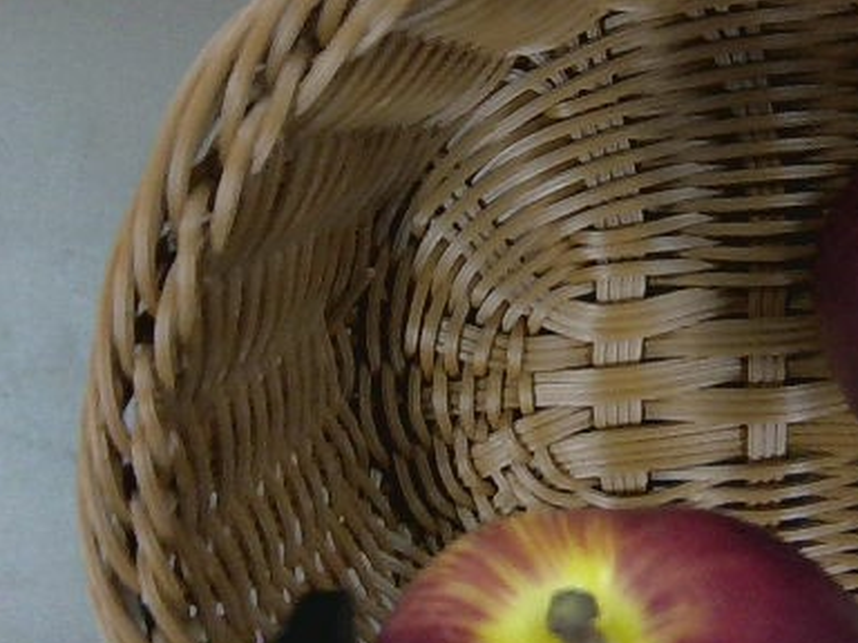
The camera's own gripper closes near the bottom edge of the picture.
does the gripper need to shift left to line up with the basket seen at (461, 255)
Options: No | Yes
Yes
In gripper-forward terms, how far away is the basket from the tips?
Options: 11.5cm | 6.8cm | 19.4cm
6.8cm
The basket - up or down from the tool axis in the wrist image?
Options: down | up
up
